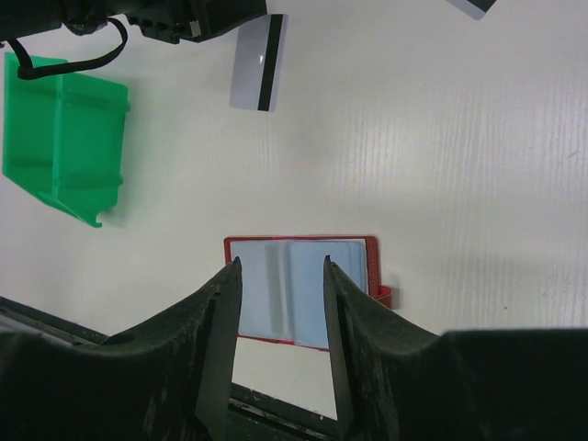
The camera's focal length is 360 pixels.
depth from camera for the card holder @ (299, 289)
Roughly is fine. Reply in plain English. Answer: Around 0.33 meters.
How much farther off is the spot at (255, 26) than the spot at (491, 141)? Roughly is fine. Reply in plain English. Answer: 0.08 meters, approximately.
Find the depth of the green tray @ (64, 138). Roughly is fine. Reply in plain English. Answer: Looks like 0.37 meters.
Which one is deeper in the image, the spot at (71, 38) or the spot at (276, 130)? Reply in plain English. Answer: The spot at (71, 38) lies farther out.
depth of the spot at (327, 111)
Roughly is fine. Reply in plain English. Answer: Maybe 0.31 meters.
At what distance from the camera does the spot at (560, 225) appear? Roughly is fine. Reply in plain English. Answer: Approximately 0.24 meters.
I want to know how far the spot at (555, 137) is from the camera. Roughly is fine. Reply in plain English. Answer: I'd say 0.23 meters.
